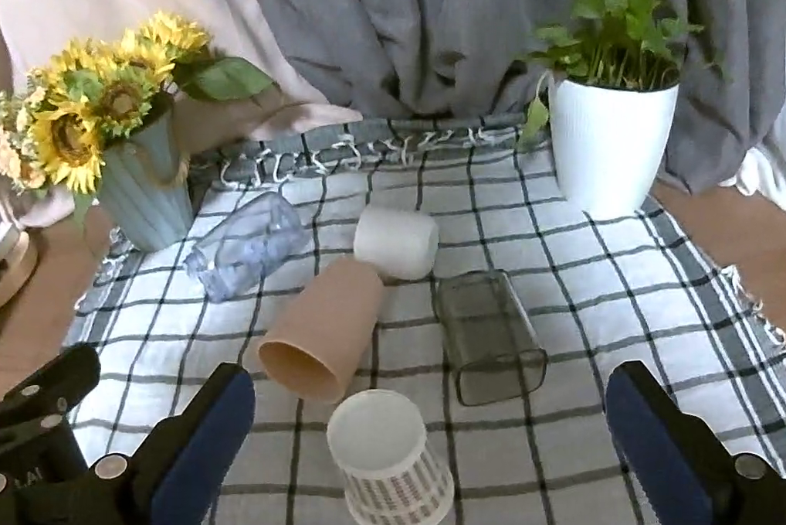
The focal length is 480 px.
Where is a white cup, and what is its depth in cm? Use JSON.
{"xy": [398, 243], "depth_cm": 42.4}
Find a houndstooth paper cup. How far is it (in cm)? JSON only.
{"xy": [398, 488], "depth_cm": 22.5}
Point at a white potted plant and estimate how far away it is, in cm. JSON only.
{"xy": [613, 69], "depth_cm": 44.4}
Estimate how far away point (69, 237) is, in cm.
59.8
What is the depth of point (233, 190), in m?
0.62
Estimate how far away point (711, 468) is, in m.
0.07
